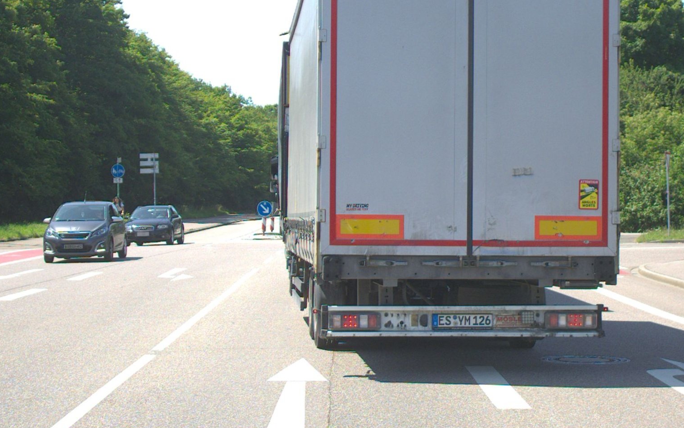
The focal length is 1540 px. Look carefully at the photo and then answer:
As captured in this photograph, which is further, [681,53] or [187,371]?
[681,53]

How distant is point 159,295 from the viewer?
23.2 metres

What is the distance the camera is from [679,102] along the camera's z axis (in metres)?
72.9

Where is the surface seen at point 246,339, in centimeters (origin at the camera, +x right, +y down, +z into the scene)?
(-101, 133, 1641)

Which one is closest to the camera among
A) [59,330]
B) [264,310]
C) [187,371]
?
[187,371]

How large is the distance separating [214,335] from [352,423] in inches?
267

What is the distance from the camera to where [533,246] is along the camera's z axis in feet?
40.5

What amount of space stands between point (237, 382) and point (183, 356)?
219 centimetres

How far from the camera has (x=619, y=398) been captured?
1181 centimetres

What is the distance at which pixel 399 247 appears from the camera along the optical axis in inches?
481

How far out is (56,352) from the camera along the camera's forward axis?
1493 cm

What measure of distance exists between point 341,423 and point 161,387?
2.36 metres

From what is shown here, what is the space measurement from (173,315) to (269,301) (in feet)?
10.3

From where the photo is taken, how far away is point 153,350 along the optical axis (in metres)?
15.1

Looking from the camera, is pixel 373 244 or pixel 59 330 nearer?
pixel 373 244

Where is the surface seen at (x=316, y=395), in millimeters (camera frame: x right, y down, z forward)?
(-195, 1373, 11725)

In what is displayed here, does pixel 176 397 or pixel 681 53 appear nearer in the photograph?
pixel 176 397

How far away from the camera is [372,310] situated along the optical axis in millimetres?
14879

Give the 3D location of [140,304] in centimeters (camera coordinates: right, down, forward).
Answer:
(-278, 124, 2128)

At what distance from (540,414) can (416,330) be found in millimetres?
1977

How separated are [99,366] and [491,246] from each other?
12.3ft

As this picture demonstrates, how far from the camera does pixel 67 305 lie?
20.9 m

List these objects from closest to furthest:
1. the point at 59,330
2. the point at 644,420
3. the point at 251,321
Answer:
the point at 644,420
the point at 59,330
the point at 251,321
